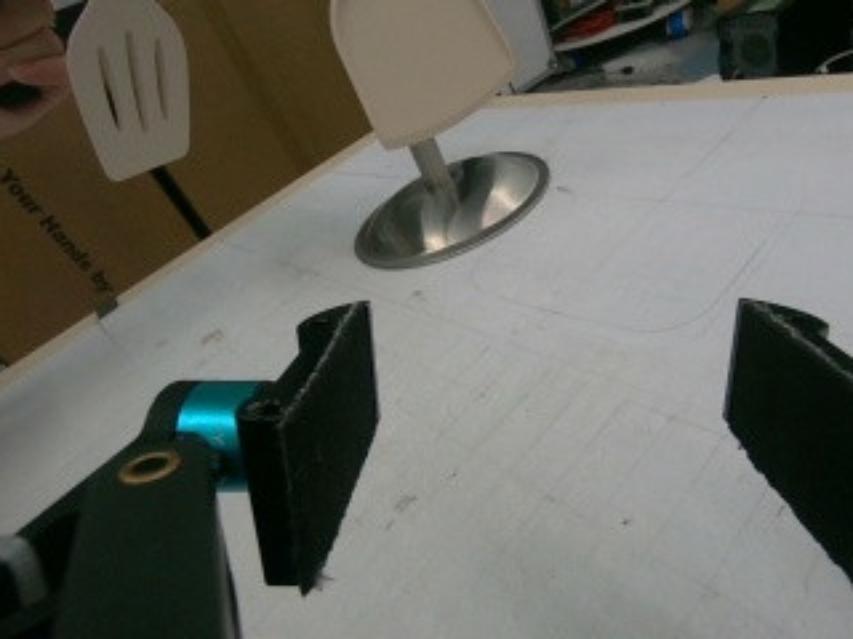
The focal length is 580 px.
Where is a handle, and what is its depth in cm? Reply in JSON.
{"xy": [17, 94], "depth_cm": 34.7}
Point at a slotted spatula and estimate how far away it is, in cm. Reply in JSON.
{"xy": [126, 57], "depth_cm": 31.3}
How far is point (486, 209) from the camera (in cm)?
37.8
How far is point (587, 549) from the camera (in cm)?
17.8
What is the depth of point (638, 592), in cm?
16.2
